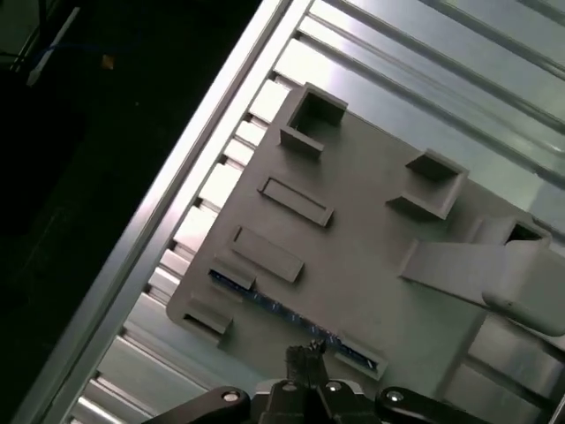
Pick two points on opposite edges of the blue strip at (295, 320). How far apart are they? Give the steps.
Actual span ≈ 13.5 cm
Edge pixels: (209, 272), (376, 365)
Span in the image = √((376 - 209)² + (365 - 272)²) = 191 px
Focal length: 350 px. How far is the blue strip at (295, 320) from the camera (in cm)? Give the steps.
Distance from the camera = focal length × actual span / span in the image = 350 × 13.5 / 191 = 24.7 cm
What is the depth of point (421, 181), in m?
0.267
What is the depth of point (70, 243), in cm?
107.6
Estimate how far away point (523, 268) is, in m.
0.131
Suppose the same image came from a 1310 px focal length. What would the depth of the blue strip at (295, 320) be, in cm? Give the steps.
Distance from the camera = focal length × actual span / span in the image = 1310 × 13.5 / 191 = 92.6 cm
